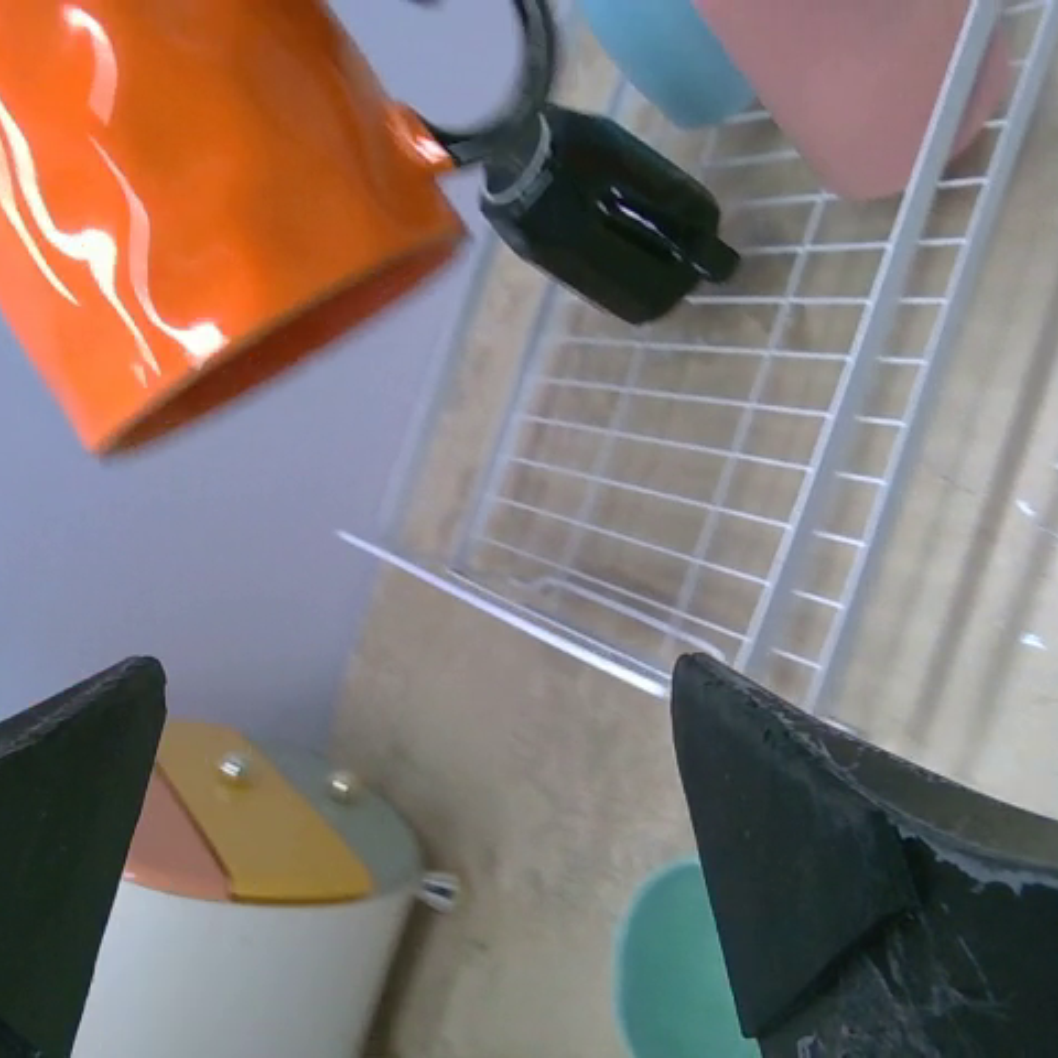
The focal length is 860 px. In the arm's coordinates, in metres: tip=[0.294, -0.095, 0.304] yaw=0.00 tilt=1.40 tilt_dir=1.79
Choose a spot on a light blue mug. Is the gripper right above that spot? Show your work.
Light blue mug: at (660, 42)
Spot straight below the gripper: (1048, 826)
Offset right in the picture ~ -0.030 m
Offset up in the picture ~ 0.372 m
Picture right, in the arm's axes = (cos(yaw), sin(yaw)) = (cos(0.00), sin(0.00)) = (1.000, 0.000)
Picture up, in the arm's axes = (-sin(yaw), cos(yaw)) = (0.000, 1.000)
Move = offset right * picture right + offset up * picture up = -0.030 * (1.000, 0.000) + 0.372 * (0.000, 1.000) = (-0.030, 0.372) m
New position = tip + move = (0.294, -0.095) + (-0.030, 0.372) = (0.264, 0.277) m
Length of the move = sqrt((-0.030)**2 + 0.372**2) = 0.373 m
Lined up (within 0.02 m)? 0.373 >= 0.02, so no
